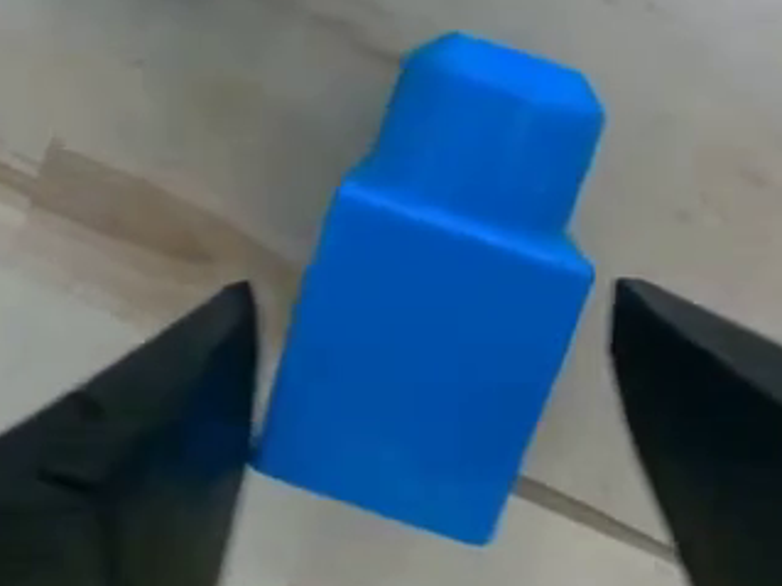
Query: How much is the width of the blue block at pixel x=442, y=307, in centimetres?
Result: Around 3.0cm across.
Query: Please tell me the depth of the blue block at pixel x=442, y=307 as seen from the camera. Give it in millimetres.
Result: It's roughly 88mm from the lens.
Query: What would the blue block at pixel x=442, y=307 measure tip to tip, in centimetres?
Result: around 5.7cm
